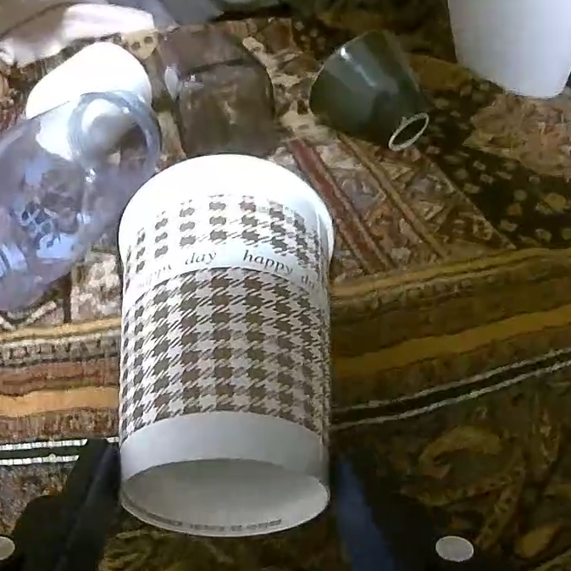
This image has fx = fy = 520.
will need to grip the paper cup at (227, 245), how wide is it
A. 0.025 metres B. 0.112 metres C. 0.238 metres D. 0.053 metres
D. 0.053 metres

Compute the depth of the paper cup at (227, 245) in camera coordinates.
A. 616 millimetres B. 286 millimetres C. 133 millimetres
C. 133 millimetres

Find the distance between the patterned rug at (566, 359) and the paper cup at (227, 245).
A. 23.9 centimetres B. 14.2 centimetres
B. 14.2 centimetres

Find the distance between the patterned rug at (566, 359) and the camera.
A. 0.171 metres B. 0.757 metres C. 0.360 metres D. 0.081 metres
A. 0.171 metres

